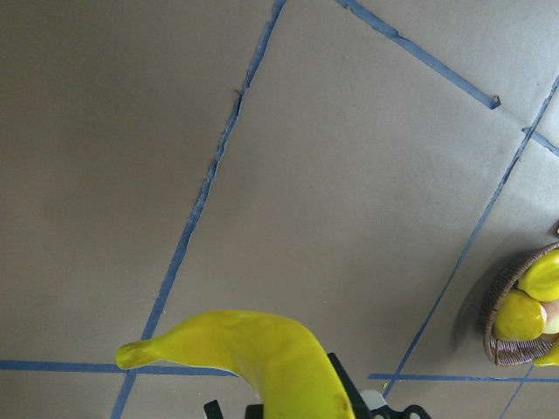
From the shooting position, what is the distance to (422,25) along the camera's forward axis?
0.40m

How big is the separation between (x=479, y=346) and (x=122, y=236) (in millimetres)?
618

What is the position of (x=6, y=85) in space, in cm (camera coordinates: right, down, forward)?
(-18.5, -8.6, 27.3)

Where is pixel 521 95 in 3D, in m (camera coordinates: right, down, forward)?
(0.299, -0.144, 0.501)

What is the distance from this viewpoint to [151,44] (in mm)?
302

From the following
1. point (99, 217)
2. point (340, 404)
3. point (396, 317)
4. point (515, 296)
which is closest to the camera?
point (340, 404)

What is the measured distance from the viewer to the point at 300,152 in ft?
1.29

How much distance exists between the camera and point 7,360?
34.3 centimetres

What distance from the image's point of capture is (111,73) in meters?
0.30

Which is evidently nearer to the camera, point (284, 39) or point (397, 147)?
point (284, 39)

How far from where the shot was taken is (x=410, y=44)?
15.81 inches

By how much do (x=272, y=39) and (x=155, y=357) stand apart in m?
0.26

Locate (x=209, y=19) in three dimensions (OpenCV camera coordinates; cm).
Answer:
(-5.5, -14.8, 31.3)

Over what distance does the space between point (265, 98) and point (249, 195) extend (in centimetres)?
9.2

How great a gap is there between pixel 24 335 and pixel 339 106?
34.7 cm

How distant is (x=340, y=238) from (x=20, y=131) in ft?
1.04

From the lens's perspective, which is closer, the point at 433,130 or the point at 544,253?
the point at 433,130

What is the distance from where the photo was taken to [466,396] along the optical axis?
738mm

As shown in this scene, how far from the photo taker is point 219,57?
0.33 meters

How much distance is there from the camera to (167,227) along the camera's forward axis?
1.189 feet

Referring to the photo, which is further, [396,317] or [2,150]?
[396,317]

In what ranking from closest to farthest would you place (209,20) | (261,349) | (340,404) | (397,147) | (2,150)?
(340,404), (261,349), (2,150), (209,20), (397,147)

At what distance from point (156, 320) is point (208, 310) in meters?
0.05
